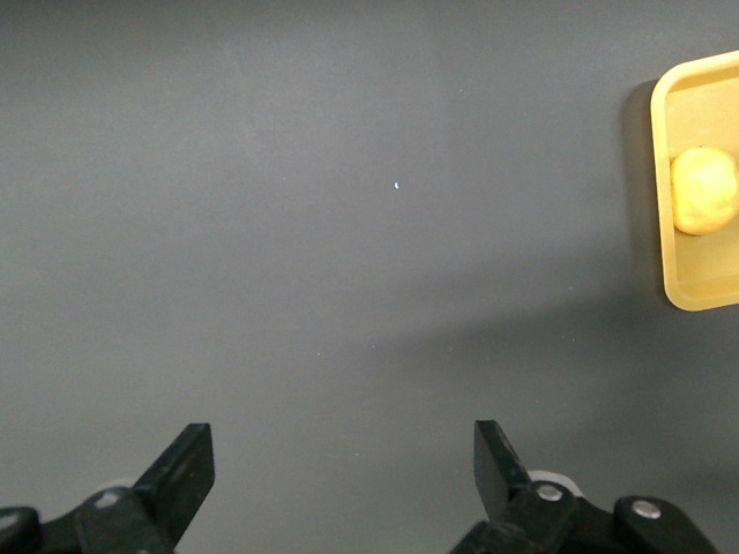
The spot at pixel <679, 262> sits 51.0cm from the camera.
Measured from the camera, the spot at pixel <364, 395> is 55.8cm away.
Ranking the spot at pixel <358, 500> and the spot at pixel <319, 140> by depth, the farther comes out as the spot at pixel <358, 500>.
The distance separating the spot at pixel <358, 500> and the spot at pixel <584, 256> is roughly 42.1cm.
